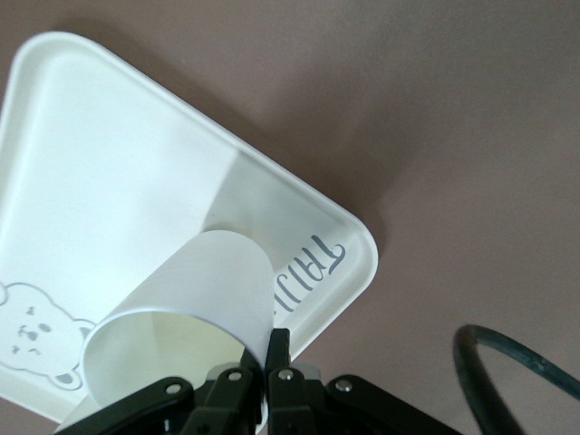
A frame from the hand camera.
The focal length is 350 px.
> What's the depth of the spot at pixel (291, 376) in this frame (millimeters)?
Roughly 116 mm from the viewpoint.
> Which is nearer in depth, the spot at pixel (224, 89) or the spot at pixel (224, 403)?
Looks like the spot at pixel (224, 403).
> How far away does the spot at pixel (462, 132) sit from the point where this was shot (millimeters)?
Somewhere near 180 mm.
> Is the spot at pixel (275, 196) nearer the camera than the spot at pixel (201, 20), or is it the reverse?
The spot at pixel (201, 20), by the look of it.
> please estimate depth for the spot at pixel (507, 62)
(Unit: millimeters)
Close to 164 mm.
